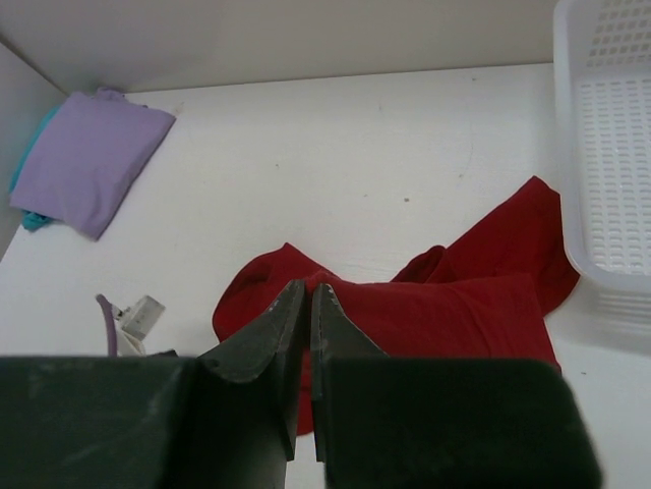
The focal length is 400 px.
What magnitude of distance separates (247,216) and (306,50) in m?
0.269

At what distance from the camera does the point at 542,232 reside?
442 millimetres

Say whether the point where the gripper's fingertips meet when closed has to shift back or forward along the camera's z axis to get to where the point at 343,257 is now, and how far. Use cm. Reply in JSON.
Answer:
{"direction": "forward", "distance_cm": 35.8}

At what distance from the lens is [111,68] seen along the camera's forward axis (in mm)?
735

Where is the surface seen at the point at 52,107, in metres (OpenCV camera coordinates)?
(-0.569, -0.298, 0.819)

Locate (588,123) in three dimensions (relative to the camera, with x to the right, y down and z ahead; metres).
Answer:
(0.320, -0.154, 0.480)

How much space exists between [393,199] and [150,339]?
1.252ft

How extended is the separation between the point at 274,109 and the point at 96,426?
0.667 meters

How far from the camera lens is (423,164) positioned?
0.524 meters

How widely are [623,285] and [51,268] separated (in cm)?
78.0

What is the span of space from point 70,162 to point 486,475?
815 millimetres

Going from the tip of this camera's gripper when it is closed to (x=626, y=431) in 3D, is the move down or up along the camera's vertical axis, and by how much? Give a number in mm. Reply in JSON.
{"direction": "down", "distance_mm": 145}

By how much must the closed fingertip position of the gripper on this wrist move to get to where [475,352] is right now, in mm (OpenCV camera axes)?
(146, 79, 222)

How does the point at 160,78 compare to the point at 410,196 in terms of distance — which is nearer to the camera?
the point at 410,196

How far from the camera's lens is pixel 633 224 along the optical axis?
41.8cm

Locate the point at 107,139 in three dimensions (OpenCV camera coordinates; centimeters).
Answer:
(-38.5, -19.6, 69.5)

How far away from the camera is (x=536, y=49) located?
20.47 inches

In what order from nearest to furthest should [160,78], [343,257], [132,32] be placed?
[343,257], [132,32], [160,78]

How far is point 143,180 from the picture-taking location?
676 millimetres

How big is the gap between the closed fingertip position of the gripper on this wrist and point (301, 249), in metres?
0.382

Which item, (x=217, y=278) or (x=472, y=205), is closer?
(x=472, y=205)

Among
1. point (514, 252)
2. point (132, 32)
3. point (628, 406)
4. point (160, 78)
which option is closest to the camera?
point (628, 406)

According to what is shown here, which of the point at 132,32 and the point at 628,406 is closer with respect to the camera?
the point at 628,406

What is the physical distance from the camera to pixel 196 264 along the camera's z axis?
1.880 ft

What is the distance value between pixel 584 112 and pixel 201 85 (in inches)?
24.01

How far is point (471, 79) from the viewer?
55.5cm

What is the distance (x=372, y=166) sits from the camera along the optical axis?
547 mm
